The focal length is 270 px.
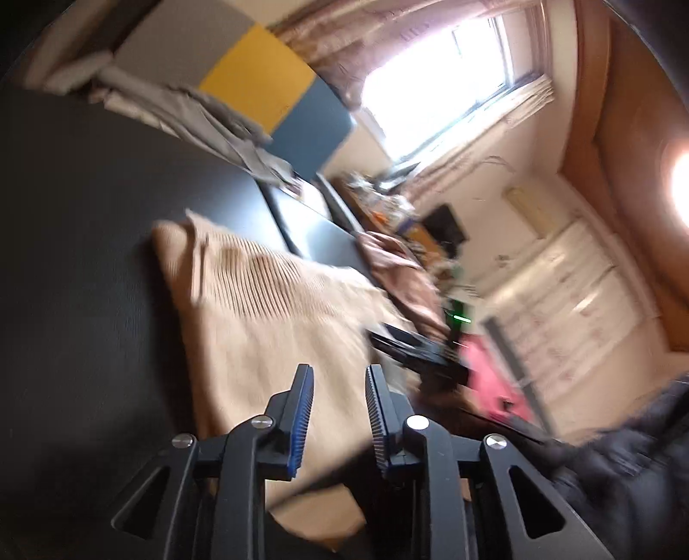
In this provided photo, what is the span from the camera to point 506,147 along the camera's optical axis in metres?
1.90

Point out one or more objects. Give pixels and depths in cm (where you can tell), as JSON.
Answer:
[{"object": "sweater", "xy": [267, 319], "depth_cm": 25.1}, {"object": "black padded sleeve", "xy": [625, 452]}]

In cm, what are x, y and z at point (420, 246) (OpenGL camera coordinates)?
(75.1, 49.9, -232.9)

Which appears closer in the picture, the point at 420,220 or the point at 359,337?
the point at 359,337

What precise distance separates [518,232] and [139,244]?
3.63 m

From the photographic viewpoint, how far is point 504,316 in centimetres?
284.7

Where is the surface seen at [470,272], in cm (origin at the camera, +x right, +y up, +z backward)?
(168.9, 35.5, -311.5)

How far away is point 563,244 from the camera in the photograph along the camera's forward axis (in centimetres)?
239.4

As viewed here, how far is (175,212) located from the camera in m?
0.27

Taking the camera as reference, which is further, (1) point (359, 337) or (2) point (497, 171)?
(2) point (497, 171)

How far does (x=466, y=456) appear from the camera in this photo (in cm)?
6.7

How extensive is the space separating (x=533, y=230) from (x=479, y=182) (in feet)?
3.65

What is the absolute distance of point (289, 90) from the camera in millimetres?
808

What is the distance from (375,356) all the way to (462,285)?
10.568 ft

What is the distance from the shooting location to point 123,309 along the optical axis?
0.16m

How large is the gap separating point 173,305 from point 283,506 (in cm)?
19.7

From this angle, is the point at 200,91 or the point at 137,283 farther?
the point at 200,91

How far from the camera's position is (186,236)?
22.8cm
